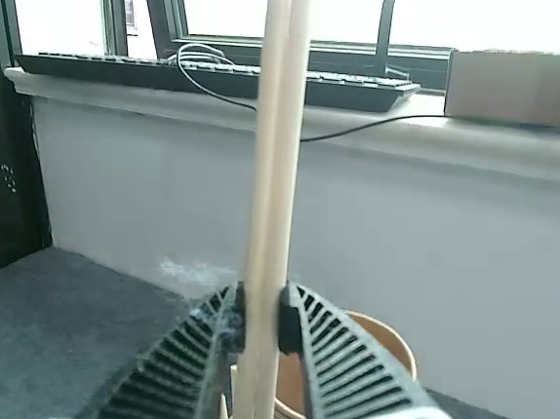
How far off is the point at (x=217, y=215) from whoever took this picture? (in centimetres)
53.9 centimetres
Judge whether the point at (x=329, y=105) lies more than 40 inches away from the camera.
no
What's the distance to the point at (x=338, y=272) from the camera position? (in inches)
18.5 inches
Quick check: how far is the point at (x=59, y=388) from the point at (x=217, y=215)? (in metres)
0.241 metres
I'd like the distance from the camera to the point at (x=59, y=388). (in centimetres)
45.2 centimetres
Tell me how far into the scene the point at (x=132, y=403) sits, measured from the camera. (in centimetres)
8.2 centimetres
